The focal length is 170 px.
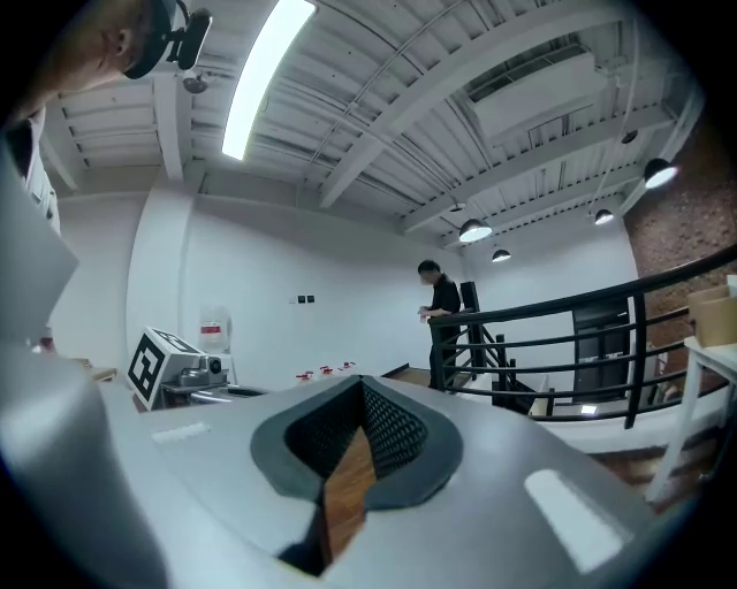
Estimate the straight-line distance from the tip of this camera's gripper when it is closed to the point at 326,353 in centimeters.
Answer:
222.8

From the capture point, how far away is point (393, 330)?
289.9 centimetres

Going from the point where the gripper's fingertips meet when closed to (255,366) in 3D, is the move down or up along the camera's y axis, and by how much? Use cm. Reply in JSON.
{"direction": "down", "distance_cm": 77.4}

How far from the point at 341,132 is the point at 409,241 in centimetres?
251.4

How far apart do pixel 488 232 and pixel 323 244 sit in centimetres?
246.8

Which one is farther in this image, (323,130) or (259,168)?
(259,168)

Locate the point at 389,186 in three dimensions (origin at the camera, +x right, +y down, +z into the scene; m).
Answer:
(0.405, -1.662, 2.541)

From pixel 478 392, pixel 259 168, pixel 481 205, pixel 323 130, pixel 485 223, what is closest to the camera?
pixel 478 392

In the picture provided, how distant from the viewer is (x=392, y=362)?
109.44 inches

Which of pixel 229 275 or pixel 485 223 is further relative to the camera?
pixel 485 223

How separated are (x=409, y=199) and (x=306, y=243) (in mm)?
2009

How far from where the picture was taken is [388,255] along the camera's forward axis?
10.253 feet

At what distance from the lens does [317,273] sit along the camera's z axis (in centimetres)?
224.3

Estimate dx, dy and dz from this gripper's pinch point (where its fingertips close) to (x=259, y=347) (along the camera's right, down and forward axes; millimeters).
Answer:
(-1135, 580, 1569)

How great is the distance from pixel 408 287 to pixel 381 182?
6.341 ft

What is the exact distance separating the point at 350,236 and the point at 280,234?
3.527ft

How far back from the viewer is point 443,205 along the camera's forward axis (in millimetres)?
2772

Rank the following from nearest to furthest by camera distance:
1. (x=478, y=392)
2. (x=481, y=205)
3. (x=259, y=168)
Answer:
1. (x=478, y=392)
2. (x=259, y=168)
3. (x=481, y=205)

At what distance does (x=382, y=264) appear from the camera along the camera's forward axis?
299.0cm

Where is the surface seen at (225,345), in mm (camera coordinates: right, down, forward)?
(-1324, 530, 1348)

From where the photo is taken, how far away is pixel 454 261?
4.95 meters

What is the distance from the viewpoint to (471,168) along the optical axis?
6.948 ft

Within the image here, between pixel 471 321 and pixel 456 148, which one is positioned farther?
pixel 456 148

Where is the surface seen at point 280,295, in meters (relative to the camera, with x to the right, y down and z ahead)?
(-0.984, 0.059, 1.915)

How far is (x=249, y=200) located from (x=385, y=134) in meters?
1.72

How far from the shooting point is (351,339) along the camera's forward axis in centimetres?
240.1

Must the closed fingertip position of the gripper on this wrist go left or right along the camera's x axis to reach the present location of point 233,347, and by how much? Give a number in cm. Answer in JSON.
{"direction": "left", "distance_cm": 135.4}
